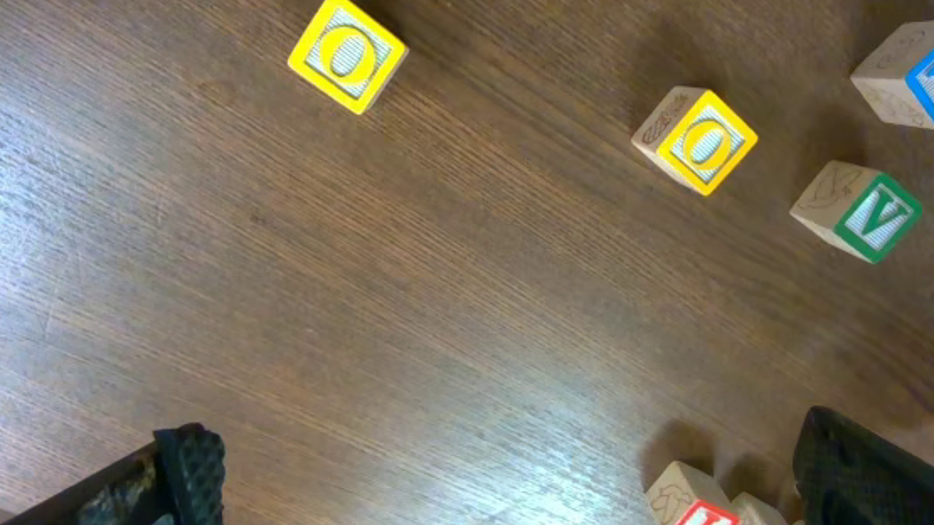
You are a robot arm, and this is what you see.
Q1. Suppose the block @ [347, 56] slid a tiny bit left within the picture. Would its on-screen distance from the cube @ [695, 138] grow?
A1. Yes.

Q2. If the wrist camera rolled 180 degrees about its lens axis, on which side of the cube @ [695, 138] would the block @ [347, 56] appear, left or right?
A2. Right.

